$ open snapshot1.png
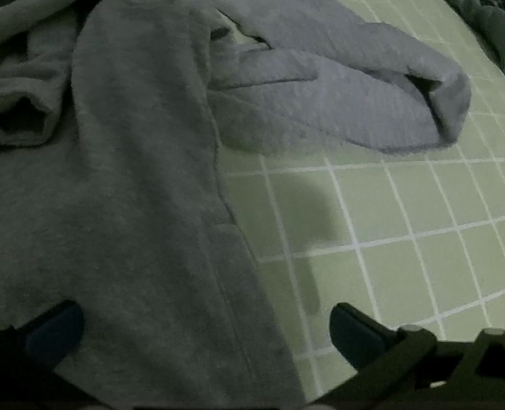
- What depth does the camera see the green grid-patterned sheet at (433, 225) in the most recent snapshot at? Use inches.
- Roughly 7.9 in
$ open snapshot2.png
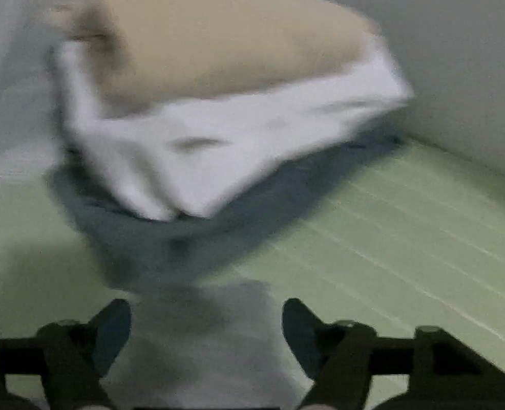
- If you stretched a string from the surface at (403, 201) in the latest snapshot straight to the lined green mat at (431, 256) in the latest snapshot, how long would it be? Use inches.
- Roughly 2.7 in
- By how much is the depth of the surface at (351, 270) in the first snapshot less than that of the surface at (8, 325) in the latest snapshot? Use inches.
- 1.8 in
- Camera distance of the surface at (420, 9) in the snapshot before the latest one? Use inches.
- Roughly 13.5 in
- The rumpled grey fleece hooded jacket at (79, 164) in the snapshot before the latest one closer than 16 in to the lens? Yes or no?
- Yes
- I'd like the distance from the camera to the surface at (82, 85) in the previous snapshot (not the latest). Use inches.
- Roughly 7.0 in
